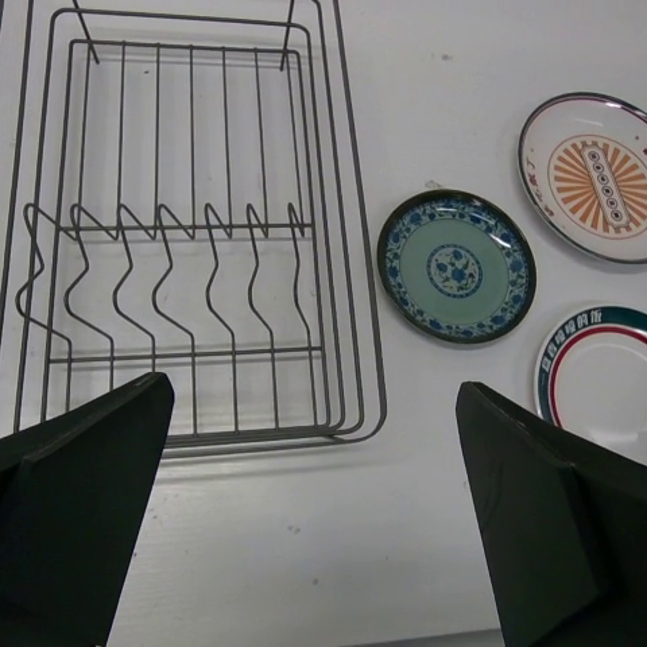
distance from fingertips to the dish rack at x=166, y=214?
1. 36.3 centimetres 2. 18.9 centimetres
1. 36.3 centimetres
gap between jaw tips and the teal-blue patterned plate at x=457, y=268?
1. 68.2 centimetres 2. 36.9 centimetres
2. 36.9 centimetres
